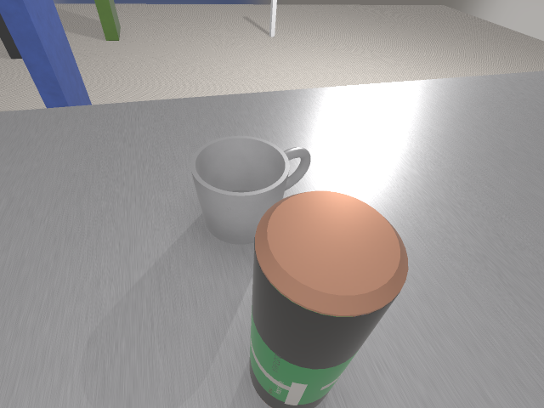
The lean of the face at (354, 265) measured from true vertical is 90°.
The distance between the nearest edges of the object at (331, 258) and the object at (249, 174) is 0.07 meters.
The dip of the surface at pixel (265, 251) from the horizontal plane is 44°.
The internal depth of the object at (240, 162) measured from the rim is 0.06 meters.
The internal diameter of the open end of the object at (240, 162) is 0.07 meters.
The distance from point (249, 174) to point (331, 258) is 0.21 meters.
